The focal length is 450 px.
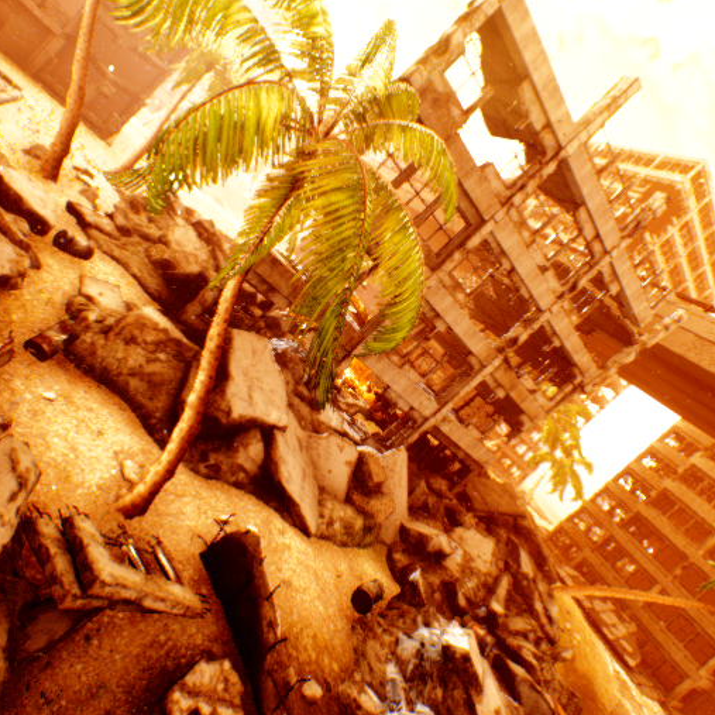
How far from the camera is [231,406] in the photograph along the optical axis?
10239 millimetres

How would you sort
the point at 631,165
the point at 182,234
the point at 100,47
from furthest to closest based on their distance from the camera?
the point at 631,165 → the point at 100,47 → the point at 182,234

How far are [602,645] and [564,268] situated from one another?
26748mm

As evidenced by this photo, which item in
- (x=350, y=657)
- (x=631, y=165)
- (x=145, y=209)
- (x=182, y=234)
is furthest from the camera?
(x=631, y=165)

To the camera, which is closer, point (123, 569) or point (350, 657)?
point (123, 569)

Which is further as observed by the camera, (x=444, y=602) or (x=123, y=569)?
(x=444, y=602)

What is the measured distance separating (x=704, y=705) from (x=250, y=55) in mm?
59805

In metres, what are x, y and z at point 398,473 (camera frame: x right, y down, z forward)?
(1.45, 4.02, 16.33)

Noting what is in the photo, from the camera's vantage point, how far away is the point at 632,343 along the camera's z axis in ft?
69.1

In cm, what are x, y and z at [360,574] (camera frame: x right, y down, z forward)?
(8, 571, 1249)

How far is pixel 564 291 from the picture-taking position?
1702 cm

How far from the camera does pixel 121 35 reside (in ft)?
83.0

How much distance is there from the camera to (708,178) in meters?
51.0

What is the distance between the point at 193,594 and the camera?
6.81 metres

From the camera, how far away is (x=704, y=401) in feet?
96.8

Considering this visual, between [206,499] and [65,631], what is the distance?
3.68 meters

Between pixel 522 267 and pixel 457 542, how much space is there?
9.94 meters

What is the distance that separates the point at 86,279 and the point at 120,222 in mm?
4711

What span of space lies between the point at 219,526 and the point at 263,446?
239cm

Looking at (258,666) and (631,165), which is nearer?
(258,666)

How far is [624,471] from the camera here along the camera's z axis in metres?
46.4

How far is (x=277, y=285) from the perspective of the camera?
1261cm

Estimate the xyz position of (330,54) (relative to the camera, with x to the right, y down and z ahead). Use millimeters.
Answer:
(-413, -4691, 6615)
